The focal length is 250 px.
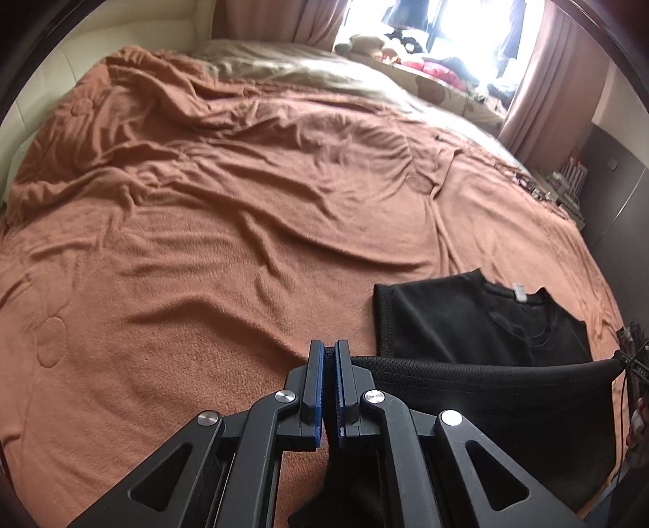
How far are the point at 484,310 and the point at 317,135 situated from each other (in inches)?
14.95

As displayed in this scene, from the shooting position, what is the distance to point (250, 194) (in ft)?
0.88

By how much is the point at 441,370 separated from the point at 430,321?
8.7cm

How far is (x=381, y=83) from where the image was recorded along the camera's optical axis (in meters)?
0.72

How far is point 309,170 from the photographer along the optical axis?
335mm

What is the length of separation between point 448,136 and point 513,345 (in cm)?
65.2

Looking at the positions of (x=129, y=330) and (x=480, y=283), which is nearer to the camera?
(x=129, y=330)

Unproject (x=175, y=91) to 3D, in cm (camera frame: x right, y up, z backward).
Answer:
(-29.2, 36.7, -31.1)

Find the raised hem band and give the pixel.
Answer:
(487, 374)

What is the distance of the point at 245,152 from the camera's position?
33.5 cm

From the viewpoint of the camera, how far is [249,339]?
163 millimetres

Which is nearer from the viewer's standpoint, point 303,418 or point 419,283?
point 303,418

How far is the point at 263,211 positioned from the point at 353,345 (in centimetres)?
15.6

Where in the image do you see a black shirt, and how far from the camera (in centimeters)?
(479, 325), 20.3 centimeters

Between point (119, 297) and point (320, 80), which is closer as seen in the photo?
point (119, 297)

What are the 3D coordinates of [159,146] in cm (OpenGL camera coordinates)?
(-27.8, 22.4, -30.0)

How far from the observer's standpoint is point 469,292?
22.7cm

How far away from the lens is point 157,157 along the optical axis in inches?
11.35

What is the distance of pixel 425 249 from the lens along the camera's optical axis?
0.27 metres

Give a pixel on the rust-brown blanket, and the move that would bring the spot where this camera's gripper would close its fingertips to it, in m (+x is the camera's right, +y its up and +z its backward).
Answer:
(203, 228), offset (-0.121, 0.087, -0.091)
